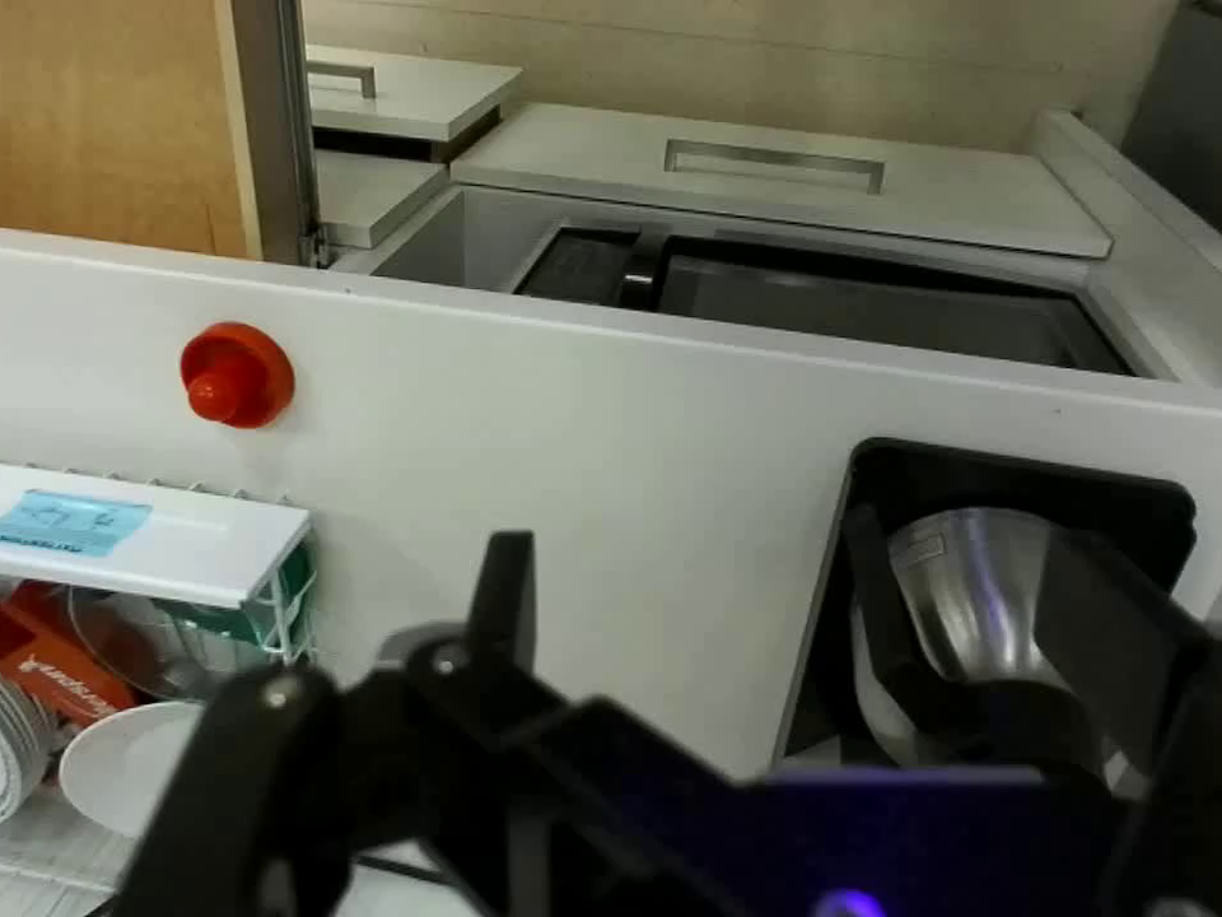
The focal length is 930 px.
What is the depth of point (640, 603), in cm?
72.4
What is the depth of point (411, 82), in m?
1.207
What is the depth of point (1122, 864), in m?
0.074
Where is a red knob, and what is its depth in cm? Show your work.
Position in the image: (237, 364)
Opposite edges: (181, 375), (293, 375)
Size in the image = 293 − 181 = 112 px
Actual size ≈ 7.7 cm
Depth = focal length × actual size / size in the image = 930 × 7.7 / 112 = 63.9 cm
